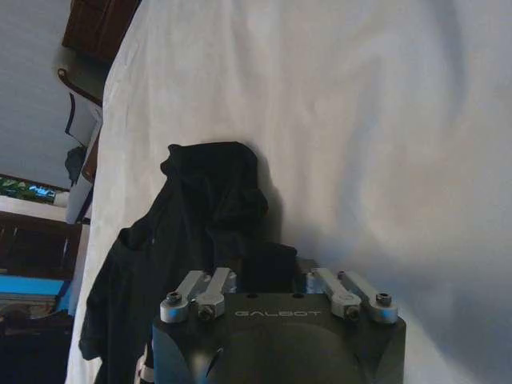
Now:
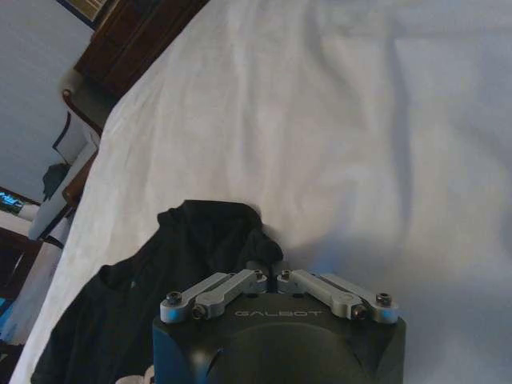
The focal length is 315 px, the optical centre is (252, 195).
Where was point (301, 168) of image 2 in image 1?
[309, 65]
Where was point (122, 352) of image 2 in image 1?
[153, 310]
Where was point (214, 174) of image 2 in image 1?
[212, 106]
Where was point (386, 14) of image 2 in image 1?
out of view
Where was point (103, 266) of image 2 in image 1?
[122, 230]
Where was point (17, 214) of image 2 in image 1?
[52, 203]
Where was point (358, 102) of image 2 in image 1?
out of view
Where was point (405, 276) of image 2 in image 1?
[470, 158]
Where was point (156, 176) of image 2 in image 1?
[157, 128]
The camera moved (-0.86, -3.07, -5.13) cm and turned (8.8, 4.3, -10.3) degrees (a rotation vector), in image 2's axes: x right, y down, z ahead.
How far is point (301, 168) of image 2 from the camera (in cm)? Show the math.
In image 1: (309, 65)
Lens distortion: small
Without the rotation = (309, 65) rotated by (-8.8, -4.3, 10.3) degrees = (300, 129)
Disparity in y = 129 − 168 = -39 px
Pixels from centre = 129 − 195 = -66 px
Depth = (focal length × move down − pixels from centre × move ahead) / disparity = (315 × (-3.07) − (-66) × (-5.13)) / (-39) = (-967.05 − 338.58) / (-39) = -1305.63 / (-39) = 33.5 cm
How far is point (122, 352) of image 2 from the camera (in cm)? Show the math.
In image 1: (153, 310)
Lens distortion: small
Without the rotation = (153, 310) rotated by (-8.8, -4.3, 10.3) degrees = (93, 348)
Disparity in x = 93 − 122 = -29 px
Pixels from centre = 93 − 252 = -159 px
Depth = (focal length × move right − pixels from centre × move ahead) / disparity = (315 × (-0.86) − (-159) × (-5.13)) / (-29) = (-270.9 − 815.67) / (-29) = -1086.57 / (-29) = 37.5 cm
